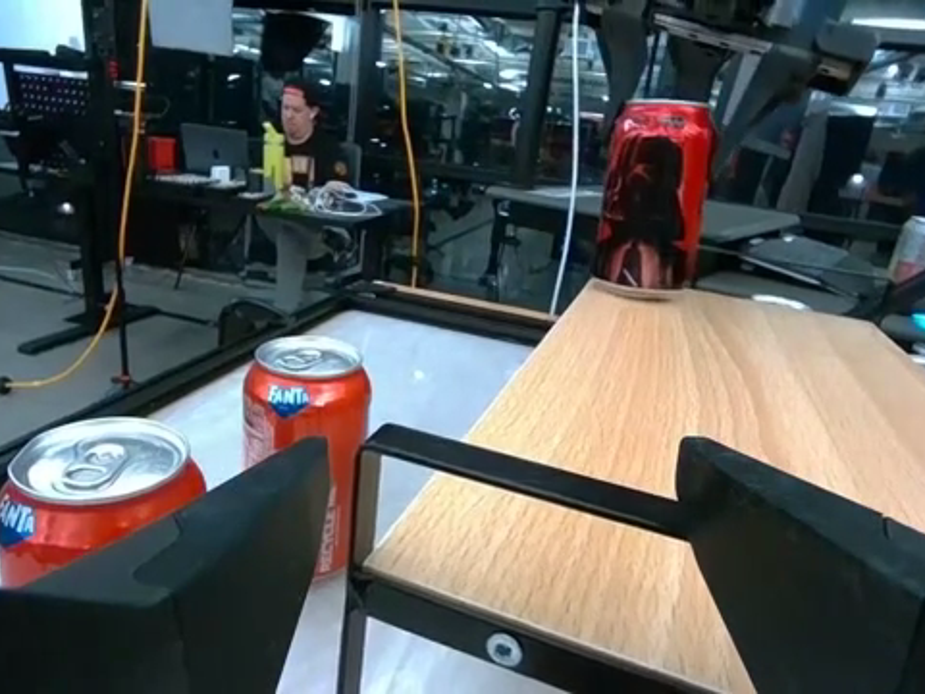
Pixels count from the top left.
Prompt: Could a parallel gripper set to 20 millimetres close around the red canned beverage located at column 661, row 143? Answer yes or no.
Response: no

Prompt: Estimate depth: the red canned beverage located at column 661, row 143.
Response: About 380 millimetres.

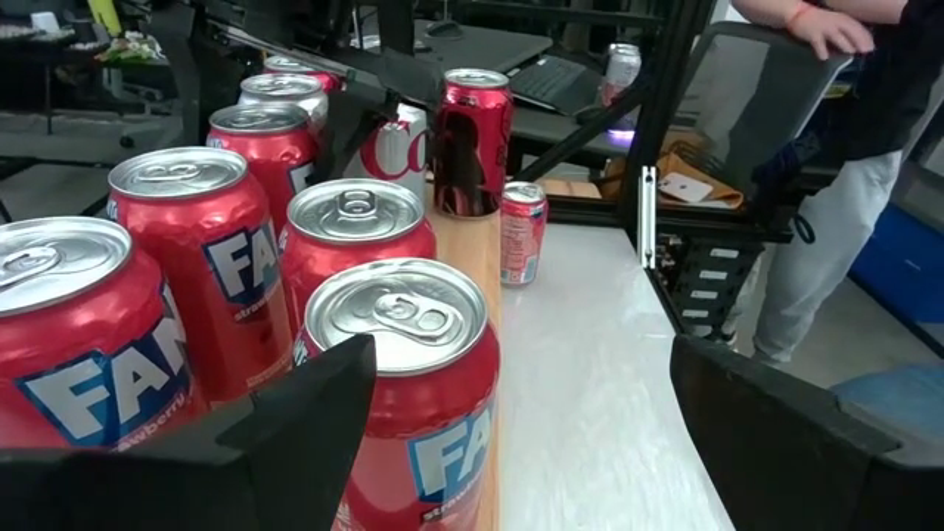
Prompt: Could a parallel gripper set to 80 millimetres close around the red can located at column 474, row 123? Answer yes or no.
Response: yes

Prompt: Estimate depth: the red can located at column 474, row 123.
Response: About 388 millimetres.

